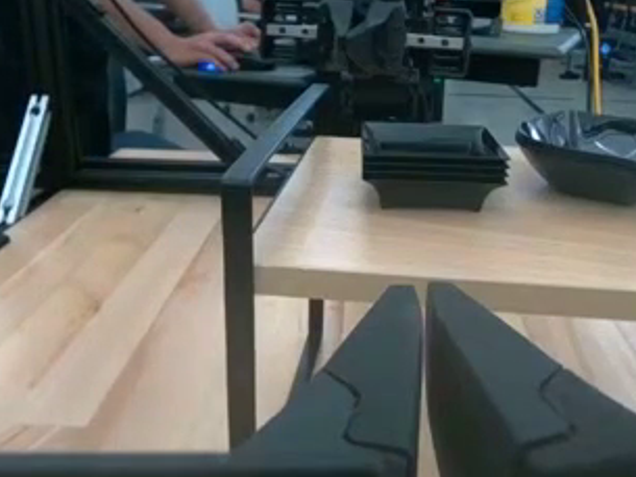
Prompt: Which object, the spot at (453, 398) or the spot at (541, 228), has more distance to the camera?
Response: the spot at (541, 228)

Prompt: Which object, the spot at (499, 211) or the spot at (101, 63), has more distance to the camera?
Response: the spot at (101, 63)

Prompt: Which object, the spot at (541, 194) or the spot at (261, 234), has more distance to the camera?
Response: the spot at (541, 194)

Prompt: How far does the camera sit from the spot at (368, 155)?
Response: 11.3 inches

Prompt: Determine the distance from the spot at (453, 398) to the spot at (261, 234).
Response: 7.3 inches

